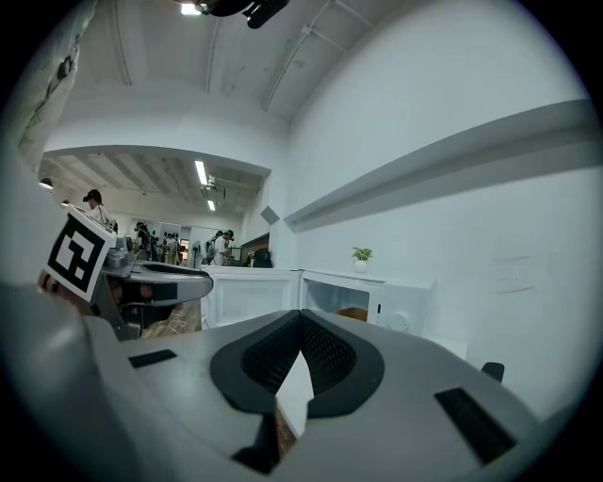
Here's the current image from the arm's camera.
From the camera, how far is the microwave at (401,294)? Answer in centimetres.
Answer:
Approx. 24 centimetres
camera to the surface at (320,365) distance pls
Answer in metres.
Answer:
Approx. 0.07 metres
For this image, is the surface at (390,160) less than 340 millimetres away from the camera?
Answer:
No
